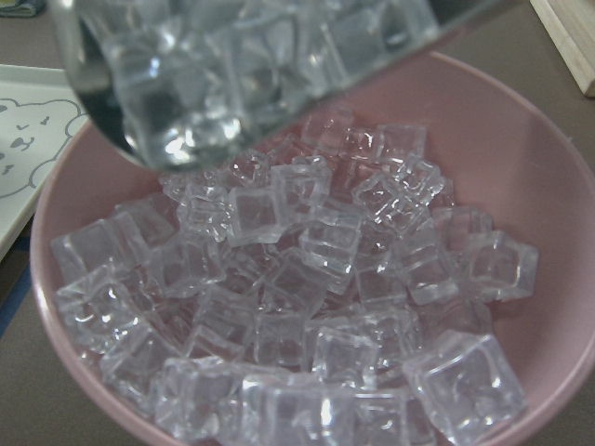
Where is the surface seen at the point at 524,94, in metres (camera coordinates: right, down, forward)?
(0.184, -0.106, 0.349)

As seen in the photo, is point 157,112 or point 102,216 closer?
point 157,112

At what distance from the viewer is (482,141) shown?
206 millimetres

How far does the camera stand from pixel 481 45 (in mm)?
393

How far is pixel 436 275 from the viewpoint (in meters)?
0.192

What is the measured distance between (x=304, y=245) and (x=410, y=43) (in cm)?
12.7

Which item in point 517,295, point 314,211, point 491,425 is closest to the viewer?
point 491,425

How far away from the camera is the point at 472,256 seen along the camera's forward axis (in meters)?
0.188

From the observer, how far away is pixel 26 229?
10.35 inches

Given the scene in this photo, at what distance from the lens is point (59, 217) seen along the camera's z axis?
15.6 cm

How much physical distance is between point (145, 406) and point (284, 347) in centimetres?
6.3

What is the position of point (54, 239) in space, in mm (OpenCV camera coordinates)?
(-84, 5, 150)

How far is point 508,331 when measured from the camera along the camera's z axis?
17.7 centimetres

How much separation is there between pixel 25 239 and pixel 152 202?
0.396 ft

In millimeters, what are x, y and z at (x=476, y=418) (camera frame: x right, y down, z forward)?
(50, 54, 121)

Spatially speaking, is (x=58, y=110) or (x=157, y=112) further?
(x=58, y=110)

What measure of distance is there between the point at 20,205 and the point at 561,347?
0.297 meters

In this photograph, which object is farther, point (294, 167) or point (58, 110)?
point (58, 110)

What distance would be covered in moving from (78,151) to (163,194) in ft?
0.140

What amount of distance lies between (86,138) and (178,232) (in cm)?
5.2

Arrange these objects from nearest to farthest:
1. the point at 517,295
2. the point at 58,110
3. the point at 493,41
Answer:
the point at 517,295, the point at 58,110, the point at 493,41

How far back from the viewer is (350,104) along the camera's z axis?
0.238 m

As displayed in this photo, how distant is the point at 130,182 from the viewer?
19.8cm
